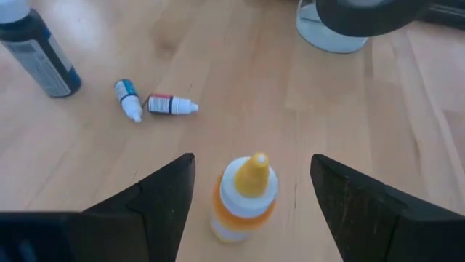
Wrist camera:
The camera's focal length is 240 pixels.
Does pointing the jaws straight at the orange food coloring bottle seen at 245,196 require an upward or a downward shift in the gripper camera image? down
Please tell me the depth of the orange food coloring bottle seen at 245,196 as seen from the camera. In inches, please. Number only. 4.7
